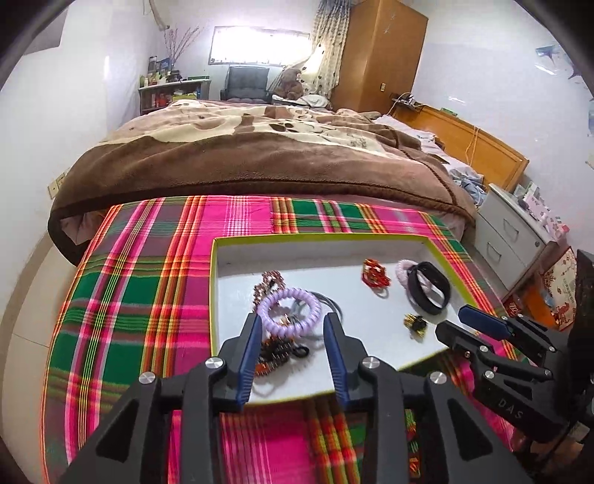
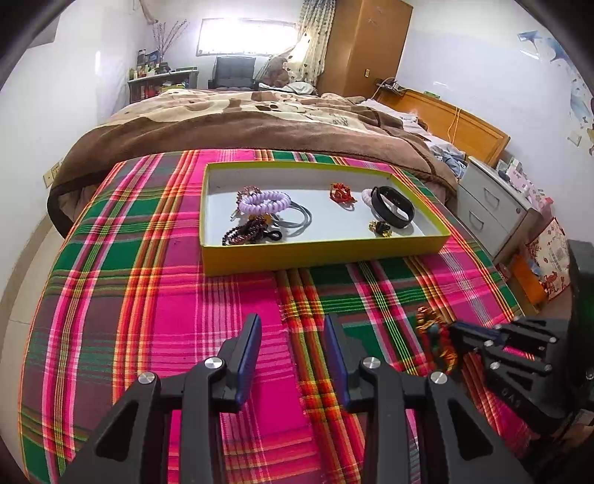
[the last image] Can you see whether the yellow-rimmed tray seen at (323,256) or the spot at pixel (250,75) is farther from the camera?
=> spot at pixel (250,75)
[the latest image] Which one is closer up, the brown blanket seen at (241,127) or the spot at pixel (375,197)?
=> spot at pixel (375,197)
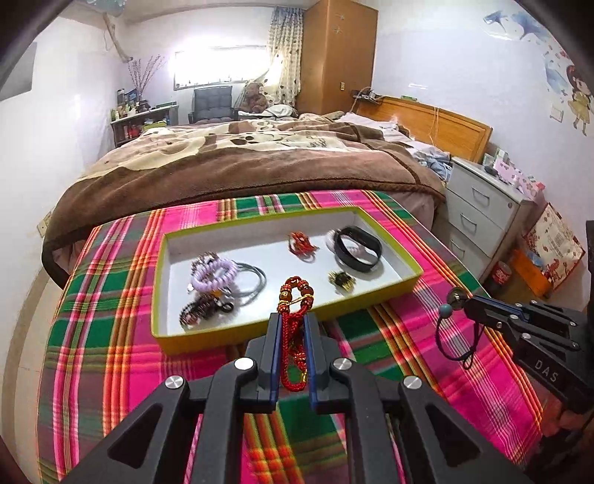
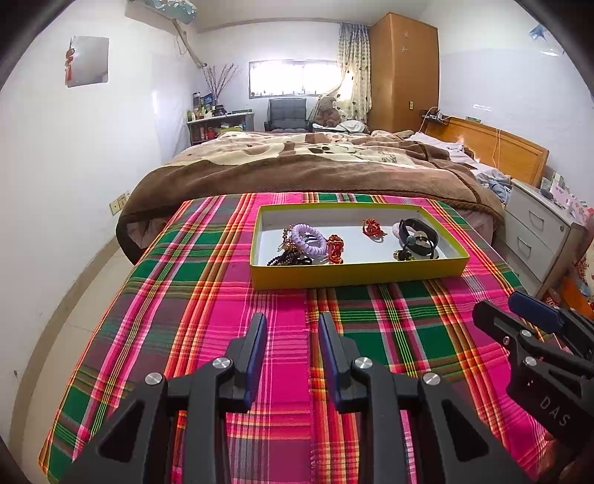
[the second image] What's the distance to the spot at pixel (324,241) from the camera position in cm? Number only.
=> 17.9
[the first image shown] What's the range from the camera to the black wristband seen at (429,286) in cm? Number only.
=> 25.2
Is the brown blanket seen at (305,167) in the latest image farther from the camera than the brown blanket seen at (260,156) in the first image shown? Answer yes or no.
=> Yes.
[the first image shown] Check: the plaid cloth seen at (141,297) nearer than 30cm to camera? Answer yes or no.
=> Yes.
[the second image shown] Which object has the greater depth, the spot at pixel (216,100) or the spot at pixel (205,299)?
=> spot at pixel (216,100)
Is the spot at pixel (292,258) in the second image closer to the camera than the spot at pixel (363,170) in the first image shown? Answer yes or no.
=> Yes.
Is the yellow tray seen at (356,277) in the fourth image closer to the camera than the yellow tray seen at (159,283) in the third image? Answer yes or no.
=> No.
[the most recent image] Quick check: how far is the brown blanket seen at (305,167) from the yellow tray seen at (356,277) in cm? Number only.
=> 67.9
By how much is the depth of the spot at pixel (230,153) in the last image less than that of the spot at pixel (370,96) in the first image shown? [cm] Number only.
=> 79.9
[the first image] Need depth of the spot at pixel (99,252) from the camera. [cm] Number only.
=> 20.2
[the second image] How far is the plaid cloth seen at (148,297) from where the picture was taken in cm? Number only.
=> 15.0
